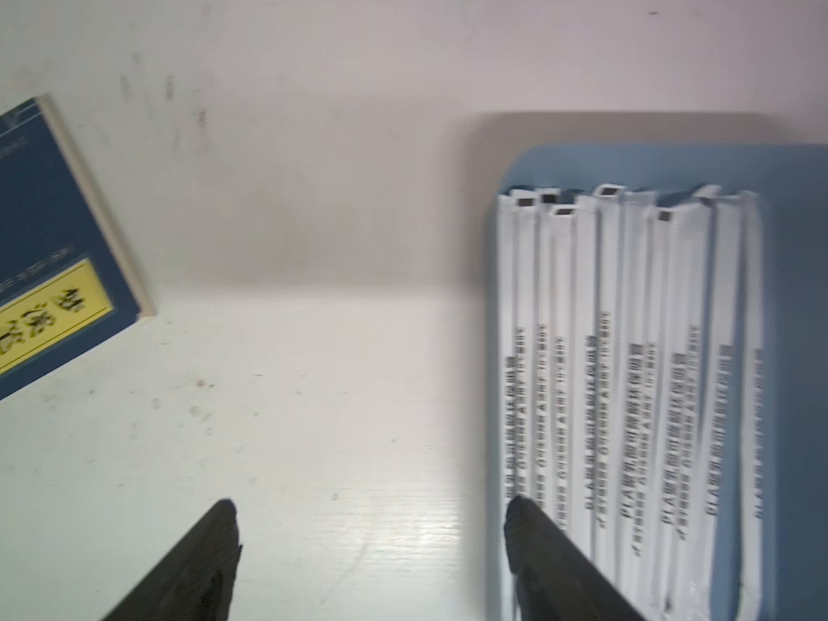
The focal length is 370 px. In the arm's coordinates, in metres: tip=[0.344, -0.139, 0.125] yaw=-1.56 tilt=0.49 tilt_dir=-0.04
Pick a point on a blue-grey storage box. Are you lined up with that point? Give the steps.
Blue-grey storage box: at (814, 184)
Going straight down, the gripper lands at: (377, 408)
Offset right in the image ~ 0.227 m
Offset up in the image ~ 0.114 m
Image right, in the arm's axes = (cos(yaw), sin(yaw)) = (cos(-1.56), sin(-1.56)) = (0.011, -1.000)
Image up, in the arm's axes = (-sin(yaw), cos(yaw)) = (1.000, 0.011)
Move = offset right * image right + offset up * image up = 0.227 * (0.011, -1.000) + 0.114 * (1.000, 0.011) = (0.116, -0.226) m
Target = tip + move = (0.344, -0.139) + (0.116, -0.226) = (0.460, -0.365) m
Length of the move = sqrt(0.116**2 + (-0.226)**2) = 0.254 m
Lined up (within 0.02 m)? 0.254 >= 0.02, so no
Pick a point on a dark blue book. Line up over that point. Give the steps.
Dark blue book: at (1, 277)
Going straight down, the gripper lands at: (377, 408)
Offset right in the image ~ -0.205 m
Offset up in the image ~ 0.070 m
Image right, in the arm's axes = (cos(yaw), sin(yaw)) = (cos(-1.56), sin(-1.56)) = (0.011, -1.000)
Image up, in the arm's axes = (-sin(yaw), cos(yaw)) = (1.000, 0.011)
Move = offset right * image right + offset up * image up = -0.205 * (0.011, -1.000) + 0.070 * (1.000, 0.011) = (0.068, 0.206) m
Target = tip + move = (0.344, -0.139) + (0.068, 0.206) = (0.412, 0.067) m
Length of the move = sqrt(0.068**2 + 0.206**2) = 0.217 m
Lined up before the move (within 0.02 m)? 0.217 >= 0.02, so no
